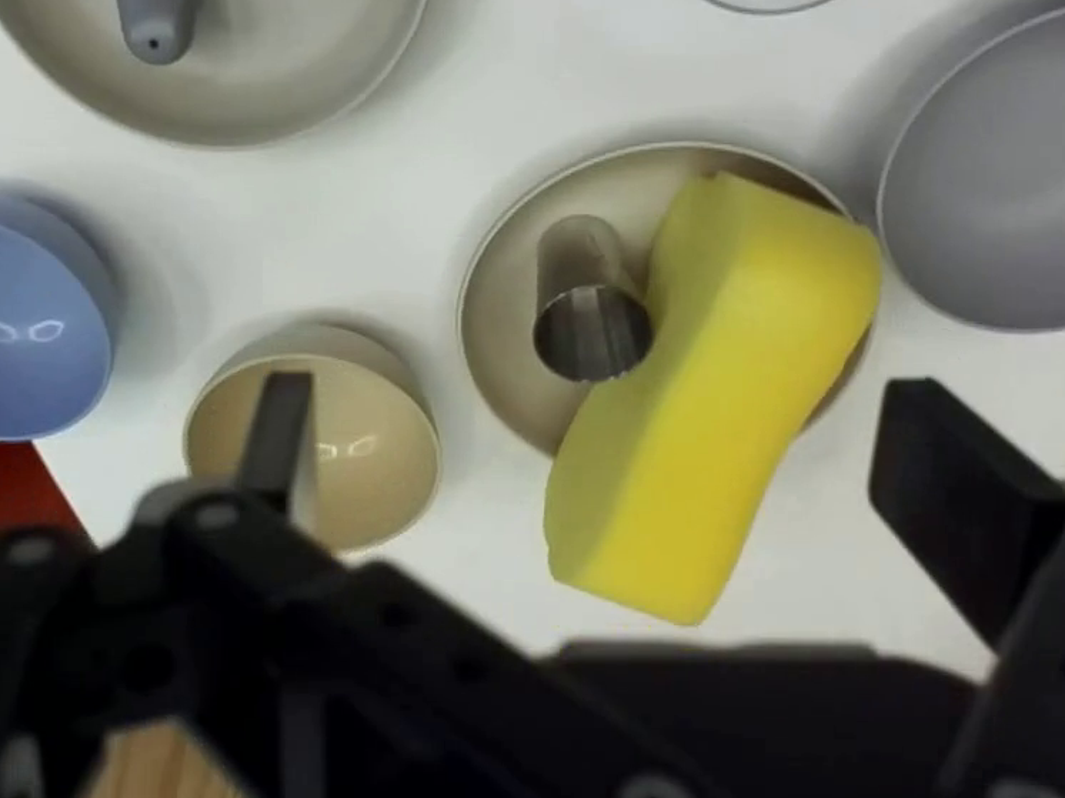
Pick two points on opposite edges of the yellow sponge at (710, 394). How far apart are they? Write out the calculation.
Physical span ≈ 21.0 cm
Edges: (616, 601), (800, 200)
Span in pixels = √((800 − 616)² + (601 − 200)²) = 441 px
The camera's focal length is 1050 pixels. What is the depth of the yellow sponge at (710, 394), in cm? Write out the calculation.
Depth = focal length × physical span ÷ span in pixels = 1050 × 21.0 ÷ 441 = 50.0 cm
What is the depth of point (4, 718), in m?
0.085
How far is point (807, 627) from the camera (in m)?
0.758
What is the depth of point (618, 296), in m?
0.527
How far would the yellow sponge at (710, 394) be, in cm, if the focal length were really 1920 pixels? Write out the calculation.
Depth = focal length × physical span ÷ span in pixels = 1920 × 21.0 ÷ 441 = 91.4 cm
